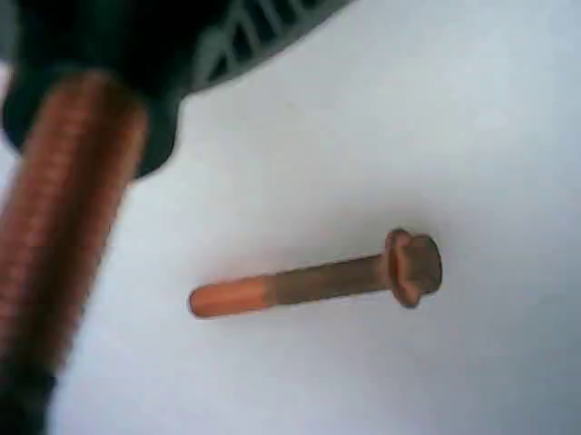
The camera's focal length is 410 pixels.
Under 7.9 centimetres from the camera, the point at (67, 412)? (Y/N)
N
